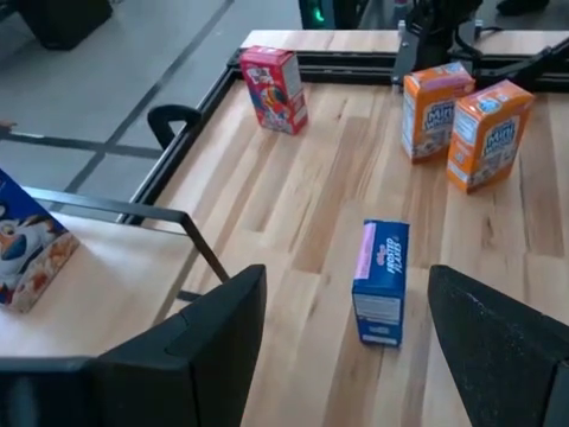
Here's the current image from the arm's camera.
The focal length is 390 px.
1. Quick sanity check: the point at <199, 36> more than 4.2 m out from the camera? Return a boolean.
false
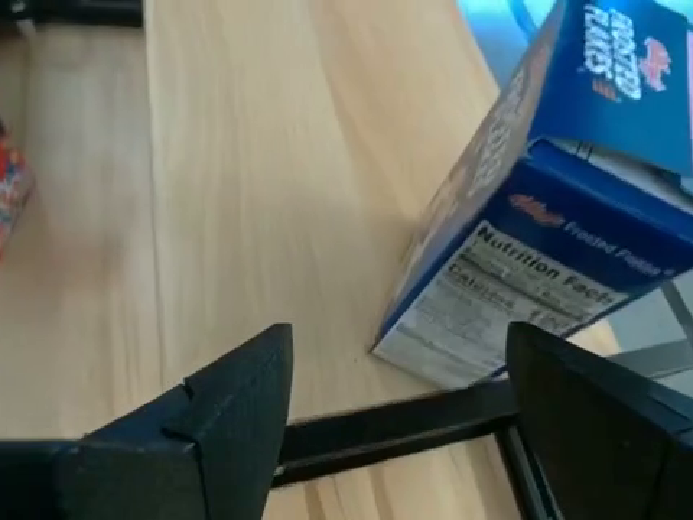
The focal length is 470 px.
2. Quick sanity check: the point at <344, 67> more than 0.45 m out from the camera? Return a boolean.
false
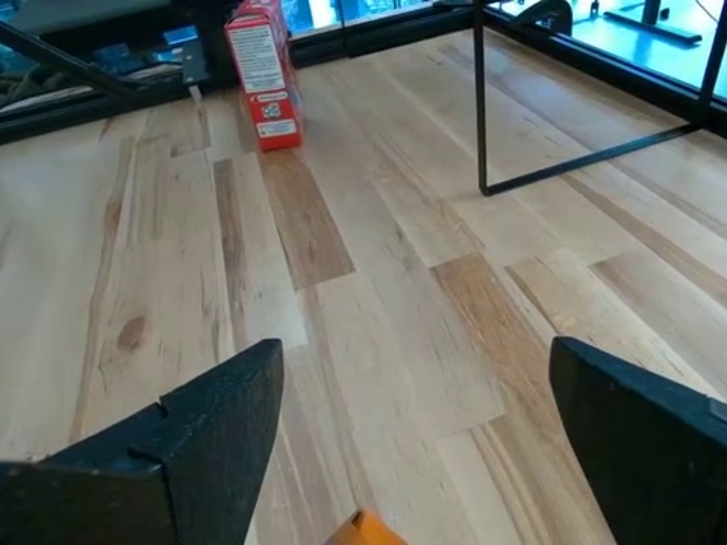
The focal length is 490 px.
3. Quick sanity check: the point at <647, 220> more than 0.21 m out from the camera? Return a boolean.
true
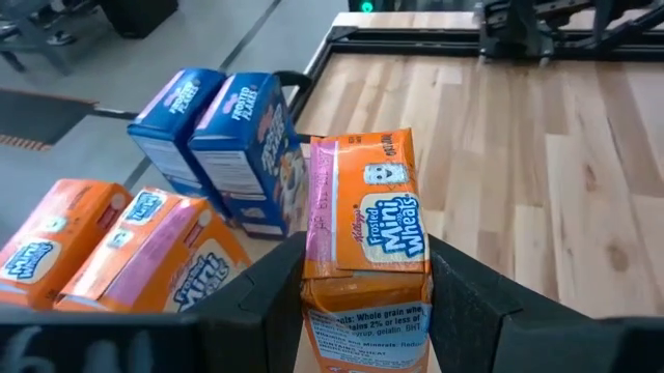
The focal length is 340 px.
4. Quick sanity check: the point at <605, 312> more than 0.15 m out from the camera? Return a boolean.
true
